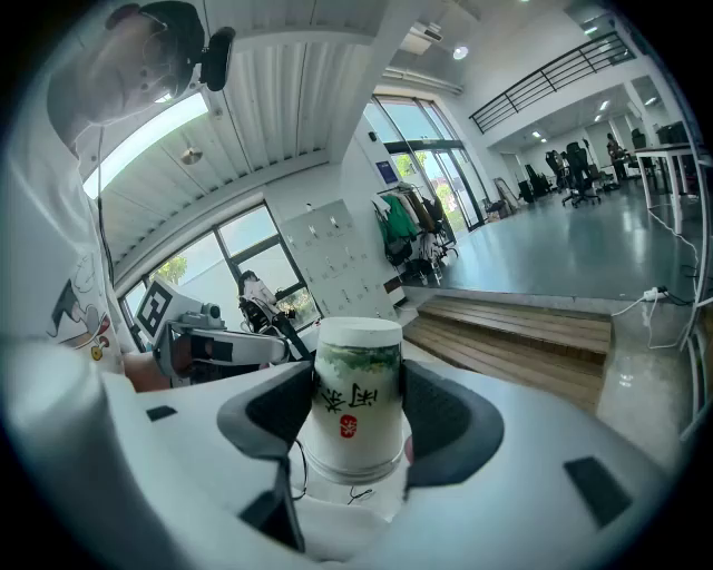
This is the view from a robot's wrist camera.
Point [218, 351] — depth, in feet? Tell me briefly.
=> Estimated at 0.4 ft.
Please estimate how far point [259, 237] lies from point [467, 173]. Report lengths in feet. Answer in a sentence.
=> I'd say 19.8 ft.
What's farther from the viewpoint: point [364, 212] or the cup seen at [357, 384]? Answer in a sentence.
=> That would be point [364, 212].
Checking: how far is point [416, 346] from my camera right now, in feet? Answer in a sentence.
=> That's 5.4 ft.
Tell me how far into the scene point [439, 143] sits, measured from the camera. Report lengths in feet. Answer in a sentence.
=> It's roughly 12.2 ft from the lens.
